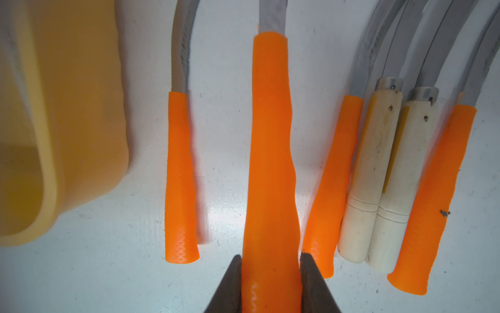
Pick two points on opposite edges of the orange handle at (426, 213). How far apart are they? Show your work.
Real span ~ 13.9 cm
Edge pixels: (405, 291), (457, 104)
Apparent span = sqrt((457 - 405)**2 + (291 - 104)**2) = 194 px
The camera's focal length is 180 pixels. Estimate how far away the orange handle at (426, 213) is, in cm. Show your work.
Depth = focal length * real span / apparent span = 180 * 13.9 / 194 = 12.9 cm
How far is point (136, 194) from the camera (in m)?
0.173
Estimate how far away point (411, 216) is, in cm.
13.8
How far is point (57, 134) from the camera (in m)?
0.098
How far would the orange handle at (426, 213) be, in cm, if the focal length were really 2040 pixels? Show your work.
Depth = focal length * real span / apparent span = 2040 * 13.9 / 194 = 146.2 cm
